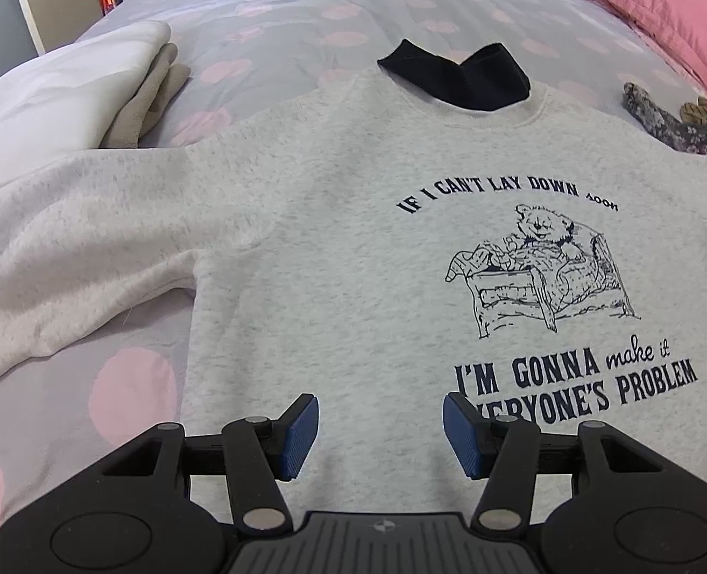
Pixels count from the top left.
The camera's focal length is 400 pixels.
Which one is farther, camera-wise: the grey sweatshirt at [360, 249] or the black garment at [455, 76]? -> the black garment
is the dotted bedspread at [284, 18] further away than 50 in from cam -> no
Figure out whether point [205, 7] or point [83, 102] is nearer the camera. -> point [83, 102]
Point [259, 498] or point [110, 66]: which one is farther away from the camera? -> point [110, 66]
